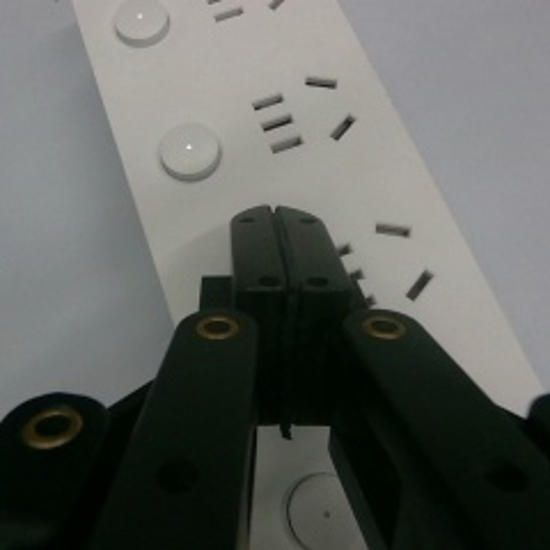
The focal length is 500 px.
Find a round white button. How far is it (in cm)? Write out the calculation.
Pixel: (193, 150)
Edge pixels: (159, 152), (218, 152)
Span in pixels = 218 - 159 = 59 px
True span ≈ 1.5 cm
Distance = focal length * true span / span in pixels = 500 * 1.5 / 59 = 12.7 cm
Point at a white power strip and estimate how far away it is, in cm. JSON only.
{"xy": [303, 147], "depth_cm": 12.2}
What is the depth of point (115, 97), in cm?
13.0
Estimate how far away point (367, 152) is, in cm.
12.1
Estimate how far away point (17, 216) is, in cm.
15.3
